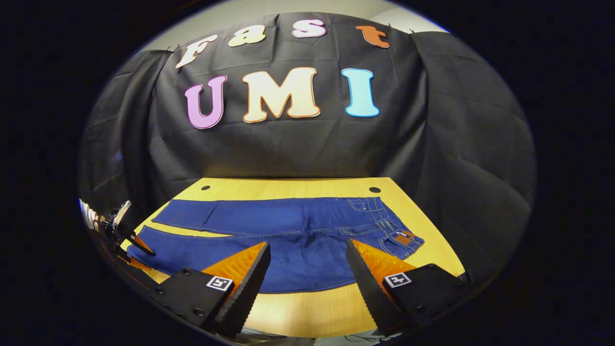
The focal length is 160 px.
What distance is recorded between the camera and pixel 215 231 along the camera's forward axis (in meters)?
0.38

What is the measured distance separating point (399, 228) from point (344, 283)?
9.15 inches

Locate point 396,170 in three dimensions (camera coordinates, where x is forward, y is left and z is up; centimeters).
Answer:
(67.4, -44.0, 3.7)

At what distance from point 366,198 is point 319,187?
20.1 cm

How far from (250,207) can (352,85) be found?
0.68 meters

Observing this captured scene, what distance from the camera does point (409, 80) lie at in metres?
0.48

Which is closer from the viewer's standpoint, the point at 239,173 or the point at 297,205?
the point at 297,205

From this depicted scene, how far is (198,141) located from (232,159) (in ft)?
0.74

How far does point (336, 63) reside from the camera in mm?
486

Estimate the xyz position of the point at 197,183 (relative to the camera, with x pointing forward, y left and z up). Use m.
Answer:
(0.666, 0.590, -0.042)

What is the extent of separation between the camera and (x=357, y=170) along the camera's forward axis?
2.258ft

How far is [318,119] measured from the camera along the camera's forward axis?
59.2 cm

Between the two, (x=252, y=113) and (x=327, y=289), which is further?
(x=252, y=113)

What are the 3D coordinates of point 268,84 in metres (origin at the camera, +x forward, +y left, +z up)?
(0.527, 0.167, 0.443)

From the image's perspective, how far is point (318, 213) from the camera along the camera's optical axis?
469mm

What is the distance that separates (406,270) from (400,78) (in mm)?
832

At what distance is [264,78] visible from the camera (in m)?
0.51

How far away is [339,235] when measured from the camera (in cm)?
37.3

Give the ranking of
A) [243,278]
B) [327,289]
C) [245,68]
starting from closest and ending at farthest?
[243,278], [327,289], [245,68]

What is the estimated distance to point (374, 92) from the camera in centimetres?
53.1

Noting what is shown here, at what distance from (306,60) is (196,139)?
0.67m

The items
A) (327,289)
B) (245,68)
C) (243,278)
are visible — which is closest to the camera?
(243,278)

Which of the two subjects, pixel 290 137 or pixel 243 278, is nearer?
pixel 243 278
